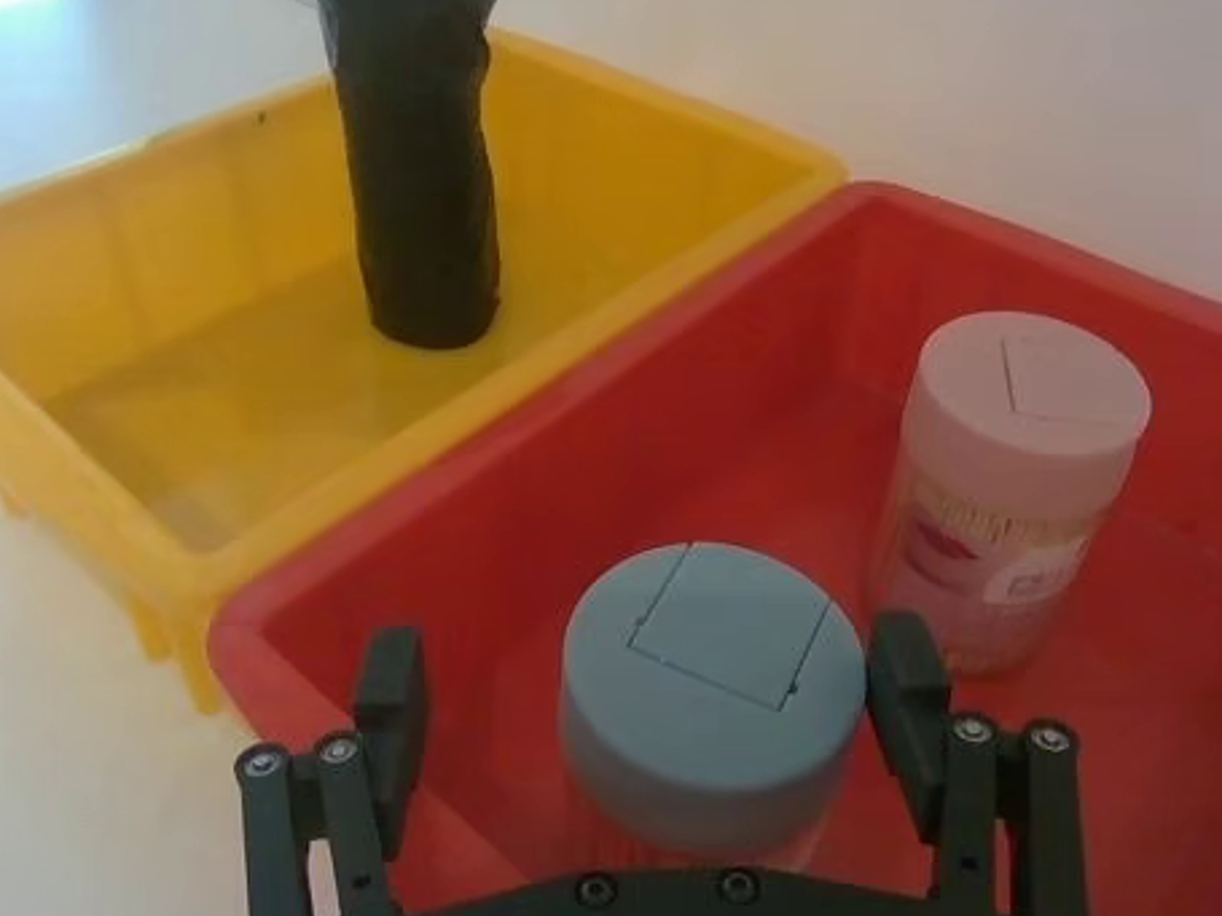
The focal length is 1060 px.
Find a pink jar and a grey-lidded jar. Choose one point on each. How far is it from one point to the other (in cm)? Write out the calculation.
Pink jar: pixel (1013, 476), depth ≈ 22.0 cm
Grey-lidded jar: pixel (705, 627), depth ≈ 17.9 cm
Gap across the image ≈ 7.2 cm
Depth gap = 22.0 − 17.9 = 4.1 cm
Distance = √(gap across the image² + depth gap²) = √(7.2² + 4.1²) = 8.3 cm
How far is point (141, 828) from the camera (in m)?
0.24
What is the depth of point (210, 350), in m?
0.39
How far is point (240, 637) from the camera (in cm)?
19.7
